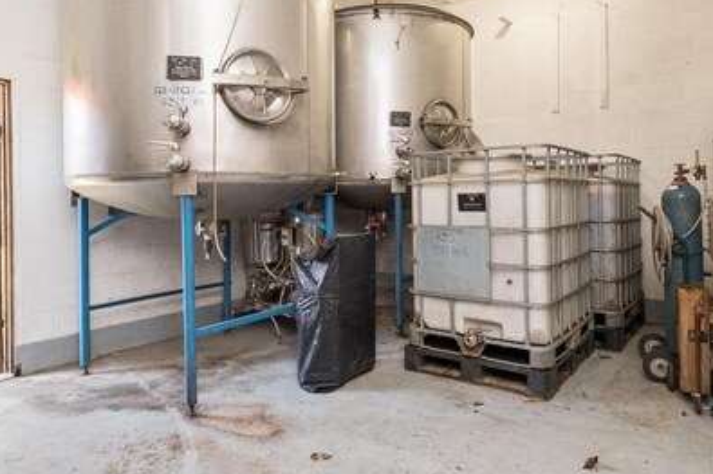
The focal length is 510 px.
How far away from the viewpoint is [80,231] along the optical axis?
142 inches

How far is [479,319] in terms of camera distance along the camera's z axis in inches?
125

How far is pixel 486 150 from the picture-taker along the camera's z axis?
122 inches

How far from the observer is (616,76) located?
4742 millimetres

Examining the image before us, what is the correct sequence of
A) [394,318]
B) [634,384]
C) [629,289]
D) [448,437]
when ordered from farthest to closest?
[394,318] > [629,289] > [634,384] > [448,437]

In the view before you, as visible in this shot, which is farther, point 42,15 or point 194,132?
point 42,15

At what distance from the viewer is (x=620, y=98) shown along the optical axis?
473 centimetres

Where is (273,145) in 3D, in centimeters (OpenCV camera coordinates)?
(-48, -53, 296)

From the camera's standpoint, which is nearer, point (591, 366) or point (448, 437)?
point (448, 437)

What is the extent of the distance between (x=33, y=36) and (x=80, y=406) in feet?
8.13

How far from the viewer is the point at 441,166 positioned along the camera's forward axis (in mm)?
4256

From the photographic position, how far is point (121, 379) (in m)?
3.44

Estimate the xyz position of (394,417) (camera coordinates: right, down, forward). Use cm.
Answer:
(20, 95, 273)

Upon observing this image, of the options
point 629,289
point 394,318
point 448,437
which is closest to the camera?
point 448,437

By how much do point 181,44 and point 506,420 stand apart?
262 cm

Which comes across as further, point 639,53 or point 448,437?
point 639,53

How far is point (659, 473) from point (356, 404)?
1.48 m

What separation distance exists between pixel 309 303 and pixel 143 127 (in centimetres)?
137

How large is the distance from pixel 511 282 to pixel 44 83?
3421 mm

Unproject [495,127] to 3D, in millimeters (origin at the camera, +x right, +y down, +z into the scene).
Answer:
(1516, -1198, 5515)

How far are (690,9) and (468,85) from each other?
6.50 ft

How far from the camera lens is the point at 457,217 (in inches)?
127

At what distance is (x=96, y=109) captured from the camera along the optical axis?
9.49 ft
